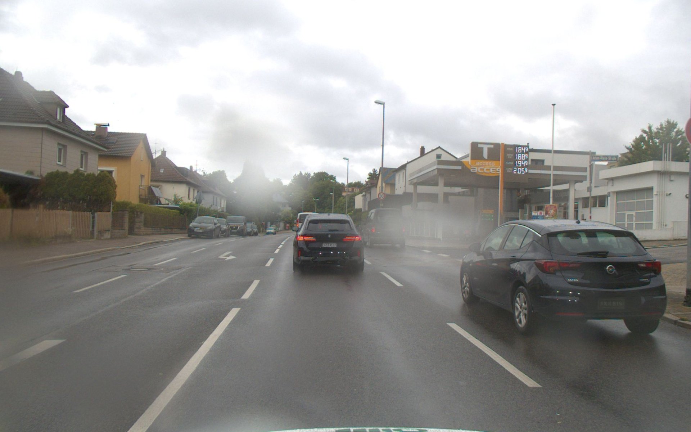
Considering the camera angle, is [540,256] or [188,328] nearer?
[540,256]

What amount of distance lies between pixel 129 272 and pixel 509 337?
1091 cm

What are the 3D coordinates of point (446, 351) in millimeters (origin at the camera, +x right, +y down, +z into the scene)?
(1087, 1504, 6600)

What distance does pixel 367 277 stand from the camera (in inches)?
566

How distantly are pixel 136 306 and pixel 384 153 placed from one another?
1447 inches

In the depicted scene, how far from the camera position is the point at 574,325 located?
6608mm

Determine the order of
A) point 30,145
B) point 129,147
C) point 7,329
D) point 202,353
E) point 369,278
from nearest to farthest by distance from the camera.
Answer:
point 202,353 → point 7,329 → point 369,278 → point 30,145 → point 129,147

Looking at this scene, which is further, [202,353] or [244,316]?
[244,316]

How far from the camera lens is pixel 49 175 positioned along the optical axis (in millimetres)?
35953

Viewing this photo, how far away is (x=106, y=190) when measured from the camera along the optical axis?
2975cm

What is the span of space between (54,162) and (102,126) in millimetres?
22653

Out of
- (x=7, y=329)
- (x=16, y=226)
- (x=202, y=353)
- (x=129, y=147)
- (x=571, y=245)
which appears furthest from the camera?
(x=129, y=147)

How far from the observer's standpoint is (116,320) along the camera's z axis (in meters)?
8.30

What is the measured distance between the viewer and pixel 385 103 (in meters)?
45.8

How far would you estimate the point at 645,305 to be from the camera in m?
6.60

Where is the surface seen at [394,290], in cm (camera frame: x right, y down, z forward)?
(88, 149, 1172)

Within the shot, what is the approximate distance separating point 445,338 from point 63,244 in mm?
20555

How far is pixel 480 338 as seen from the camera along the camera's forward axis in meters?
7.17

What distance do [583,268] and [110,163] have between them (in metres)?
55.2

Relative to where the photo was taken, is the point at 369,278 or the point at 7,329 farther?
the point at 369,278

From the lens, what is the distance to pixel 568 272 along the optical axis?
268 inches

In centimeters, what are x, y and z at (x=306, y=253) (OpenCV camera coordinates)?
(-110, 96, 1421)

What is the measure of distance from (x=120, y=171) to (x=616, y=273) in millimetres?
55174
